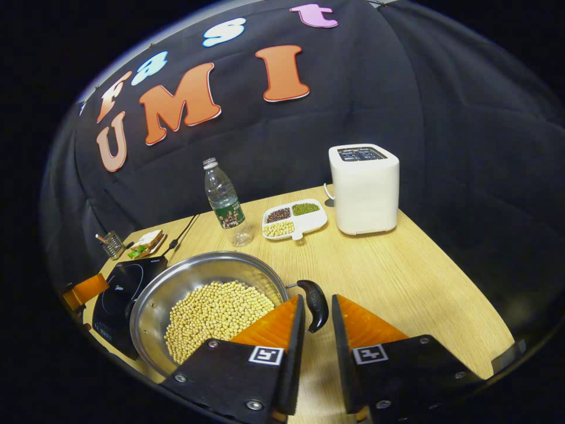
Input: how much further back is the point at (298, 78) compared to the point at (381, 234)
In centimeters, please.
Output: 16.1 cm.
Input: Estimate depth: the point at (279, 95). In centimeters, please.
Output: 53.6 cm.
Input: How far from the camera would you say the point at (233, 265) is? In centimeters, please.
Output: 29.5 cm.
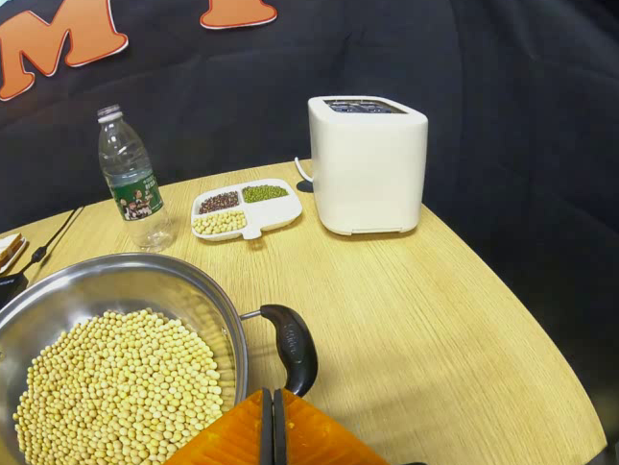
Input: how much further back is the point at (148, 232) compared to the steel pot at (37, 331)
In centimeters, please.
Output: 15.1 cm.
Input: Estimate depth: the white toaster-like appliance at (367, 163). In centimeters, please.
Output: 31.0 cm.
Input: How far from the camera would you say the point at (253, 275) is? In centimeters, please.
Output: 32.7 cm.
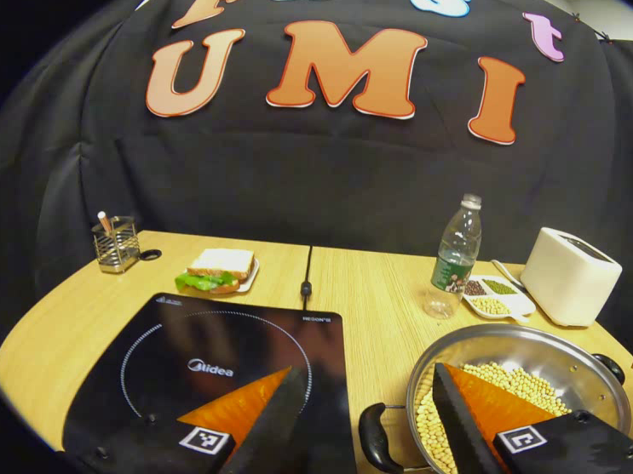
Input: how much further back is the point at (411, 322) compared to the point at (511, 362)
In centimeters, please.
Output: 13.7 cm.
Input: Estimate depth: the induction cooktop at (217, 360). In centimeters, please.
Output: 24.3 cm.
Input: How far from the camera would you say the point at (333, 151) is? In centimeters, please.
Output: 64.3 cm.
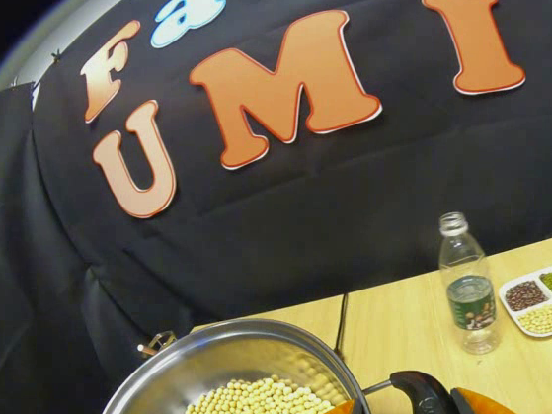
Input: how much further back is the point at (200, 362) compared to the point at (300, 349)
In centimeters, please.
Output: 6.3 cm.
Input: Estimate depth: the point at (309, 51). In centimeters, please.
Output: 56.3 cm.
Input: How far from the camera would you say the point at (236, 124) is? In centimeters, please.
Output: 65.0 cm.
